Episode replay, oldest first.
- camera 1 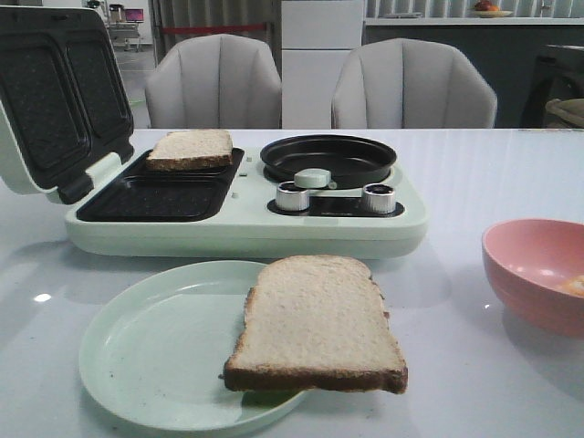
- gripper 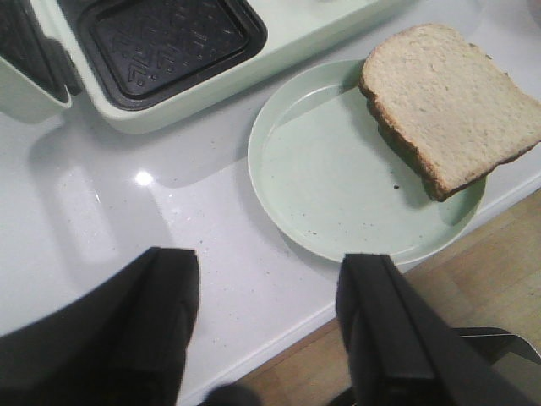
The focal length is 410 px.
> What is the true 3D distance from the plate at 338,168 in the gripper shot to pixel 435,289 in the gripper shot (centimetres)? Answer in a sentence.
The distance from the plate at 338,168 in the gripper shot to pixel 435,289 in the gripper shot is 86.7 centimetres.
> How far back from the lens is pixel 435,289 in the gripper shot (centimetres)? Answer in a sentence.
Pixel 435,289 in the gripper shot is at a depth of 107.3 centimetres.
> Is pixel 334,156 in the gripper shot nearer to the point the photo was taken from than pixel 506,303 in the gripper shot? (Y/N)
Y
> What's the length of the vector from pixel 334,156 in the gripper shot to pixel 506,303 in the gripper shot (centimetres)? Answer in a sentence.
The real-world distance between pixel 334,156 in the gripper shot and pixel 506,303 in the gripper shot is approximately 94.4 centimetres.
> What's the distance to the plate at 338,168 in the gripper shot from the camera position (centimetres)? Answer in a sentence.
The distance from the camera to the plate at 338,168 in the gripper shot is 34.1 centimetres.
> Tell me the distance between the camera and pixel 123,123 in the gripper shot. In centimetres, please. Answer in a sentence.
The distance from the camera to pixel 123,123 in the gripper shot comes out to 31.3 centimetres.
